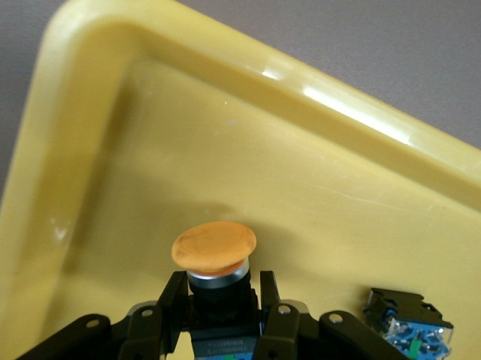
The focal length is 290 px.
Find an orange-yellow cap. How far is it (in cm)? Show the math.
Pixel: (214, 247)
Endpoints: (172, 248), (254, 248)
Size in pixels = 254 - 172 = 82 px
True size ≈ 3.7 cm
Distance = focal length · true size / size in pixels = 290 · 3.7 / 82 = 13.1 cm
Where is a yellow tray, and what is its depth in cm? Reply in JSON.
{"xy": [167, 124], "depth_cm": 15.5}
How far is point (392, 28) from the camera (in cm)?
14.2
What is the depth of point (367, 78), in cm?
14.8
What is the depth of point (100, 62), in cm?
13.4
